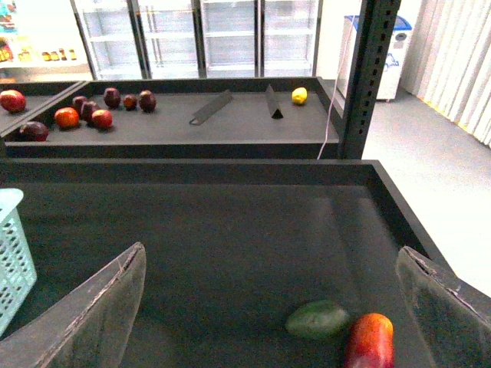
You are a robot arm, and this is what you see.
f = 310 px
**how far forward along the tool axis is the red-orange fruit located at (370, 340) relative to the finger tips
Measure in millimeters. Answer in a sentence.**
Along where the gripper points, the separation between its tips and the red-orange fruit located at (370, 340) is 183mm.

**Gripper-frame vertical error to the red-orange fruit located at (370, 340) (millimeters)? Answer in a sentence.**
In end-effector coordinates, the vertical delta from the gripper's pointing axis to the red-orange fruit located at (370, 340) is 326mm down.

**In order to align with the red-orange fruit located at (370, 340), should the arm translate left or right? Answer in a sentence.**
In the photo, the red-orange fruit located at (370, 340) is found to the right of the gripper.

